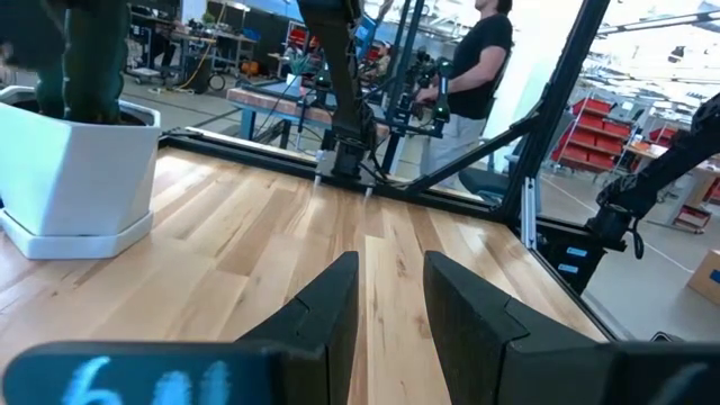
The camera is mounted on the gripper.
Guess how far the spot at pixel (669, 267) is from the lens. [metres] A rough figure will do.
roughly 3.50 m
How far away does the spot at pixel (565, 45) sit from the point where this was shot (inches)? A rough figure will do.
roughly 27 in
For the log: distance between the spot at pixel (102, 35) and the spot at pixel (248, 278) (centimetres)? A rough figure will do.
roughly 26 cm
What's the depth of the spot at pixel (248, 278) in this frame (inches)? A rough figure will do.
roughly 16 in
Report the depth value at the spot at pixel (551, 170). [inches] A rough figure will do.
roughly 186 in
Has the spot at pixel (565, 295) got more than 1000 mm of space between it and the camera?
no
